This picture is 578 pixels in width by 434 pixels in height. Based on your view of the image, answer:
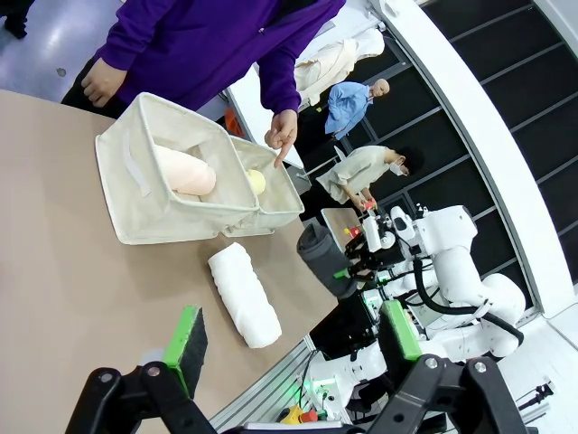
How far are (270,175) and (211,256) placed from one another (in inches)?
15.80

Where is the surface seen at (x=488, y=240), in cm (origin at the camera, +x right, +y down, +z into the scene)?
(259.4, 23.3, 371.3)

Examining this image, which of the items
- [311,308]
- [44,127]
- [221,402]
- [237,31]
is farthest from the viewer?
[311,308]

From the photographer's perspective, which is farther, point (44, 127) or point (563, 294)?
point (563, 294)

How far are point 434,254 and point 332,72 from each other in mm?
1732

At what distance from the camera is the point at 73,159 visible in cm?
45.4

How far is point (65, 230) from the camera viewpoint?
0.394m

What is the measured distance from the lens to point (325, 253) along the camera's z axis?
72.7 centimetres

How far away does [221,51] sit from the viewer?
63.1cm

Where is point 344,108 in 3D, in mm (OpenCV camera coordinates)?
(546, -1109, 3033)

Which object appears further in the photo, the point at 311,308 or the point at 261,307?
the point at 311,308

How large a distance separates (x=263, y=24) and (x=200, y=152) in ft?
1.068

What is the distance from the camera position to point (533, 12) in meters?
3.134

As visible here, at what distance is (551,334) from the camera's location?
2.828m

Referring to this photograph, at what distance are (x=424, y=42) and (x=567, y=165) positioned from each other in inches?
102.53

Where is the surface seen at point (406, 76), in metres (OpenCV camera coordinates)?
(1.673, -2.057, 4.117)

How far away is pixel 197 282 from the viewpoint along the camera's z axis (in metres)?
0.608

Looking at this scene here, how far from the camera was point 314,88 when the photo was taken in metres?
2.098

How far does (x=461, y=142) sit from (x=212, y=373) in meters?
4.307

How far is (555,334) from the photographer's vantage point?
275.9 cm

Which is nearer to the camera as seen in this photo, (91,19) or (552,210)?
(91,19)

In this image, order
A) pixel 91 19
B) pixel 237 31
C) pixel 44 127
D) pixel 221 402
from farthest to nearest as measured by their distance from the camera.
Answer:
1. pixel 91 19
2. pixel 237 31
3. pixel 221 402
4. pixel 44 127

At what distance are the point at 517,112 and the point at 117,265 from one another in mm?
4672
